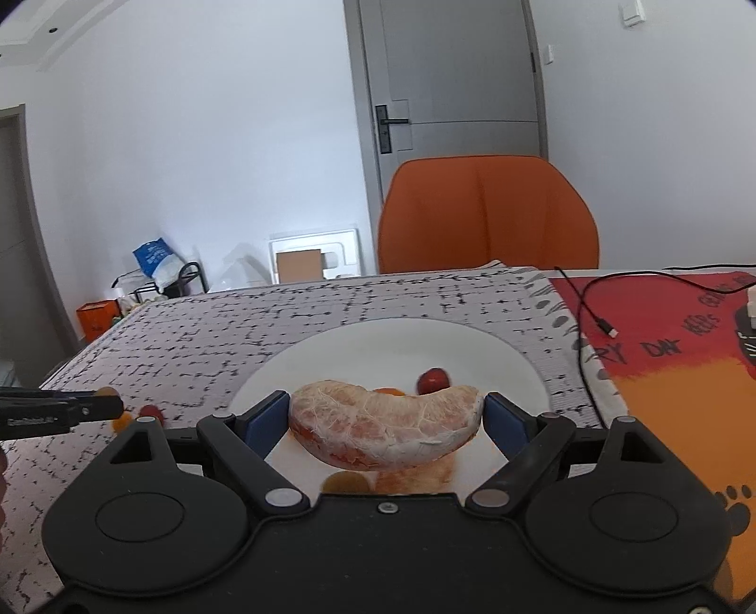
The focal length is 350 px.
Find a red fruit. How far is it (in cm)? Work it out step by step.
Pixel: (434, 380)
Edges: (417, 386), (447, 375)
Apparent size = √((447 - 417)² + (386 - 375)²) = 32 px
True size ≈ 2.2 cm
Distance = focal length × true size / apparent size = 350 × 2.2 / 32 = 24.1 cm
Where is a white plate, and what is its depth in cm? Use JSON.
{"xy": [371, 354], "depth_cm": 28.3}
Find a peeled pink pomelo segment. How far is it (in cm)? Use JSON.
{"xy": [350, 427], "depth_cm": 10.7}
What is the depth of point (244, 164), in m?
1.559
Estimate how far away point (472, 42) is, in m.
1.234
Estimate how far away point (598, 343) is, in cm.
29.7
